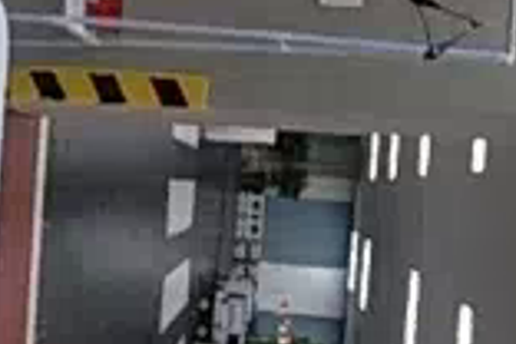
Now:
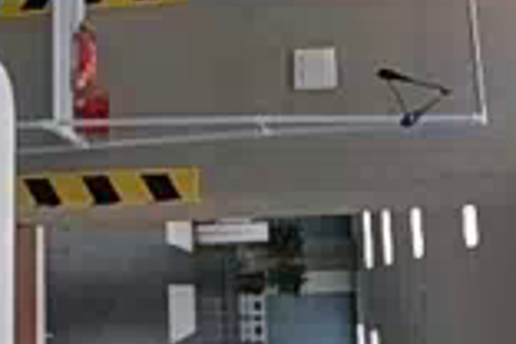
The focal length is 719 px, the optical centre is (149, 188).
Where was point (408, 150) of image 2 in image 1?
[427, 80]
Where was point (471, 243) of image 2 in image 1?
[477, 169]
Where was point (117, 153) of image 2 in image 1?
[128, 53]
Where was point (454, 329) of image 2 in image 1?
[447, 251]
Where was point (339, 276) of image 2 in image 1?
[340, 183]
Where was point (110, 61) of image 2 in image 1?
out of view
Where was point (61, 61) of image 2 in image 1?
out of view
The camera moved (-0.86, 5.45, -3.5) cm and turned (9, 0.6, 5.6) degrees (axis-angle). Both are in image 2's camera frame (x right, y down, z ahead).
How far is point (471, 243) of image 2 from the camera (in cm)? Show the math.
Same point in image 1: (477, 169)
Lens distortion: small
Without the rotation = (477, 169) rotated by (-9, -0.6, -5.6) degrees = (472, 250)
Parallax in y = 250 − 243 = 7 px, too small to triangulate
Depth by eye ≈ 621.3 cm
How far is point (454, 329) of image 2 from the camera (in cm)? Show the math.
Same point in image 1: (447, 251)
Lens distortion: small
Without the rotation = (447, 251) rotated by (-9, -0.6, -5.6) degrees = (455, 337)
Parallax in y = 337 − 329 = 8 px, too small to triangulate
Depth by eye ≈ 703.0 cm
